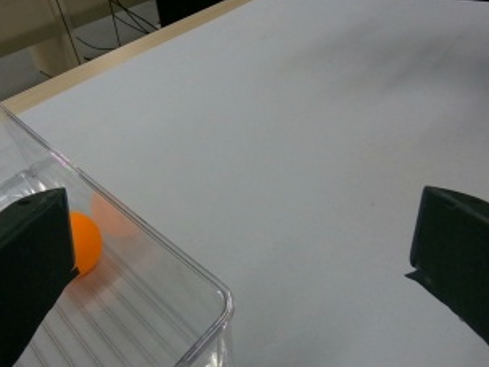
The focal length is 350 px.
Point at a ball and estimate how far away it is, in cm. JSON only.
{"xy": [86, 243], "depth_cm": 22.0}
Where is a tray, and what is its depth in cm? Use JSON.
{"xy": [115, 200], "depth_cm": 17.4}
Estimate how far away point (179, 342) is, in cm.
19.0
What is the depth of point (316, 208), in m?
0.252
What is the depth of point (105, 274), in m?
0.226
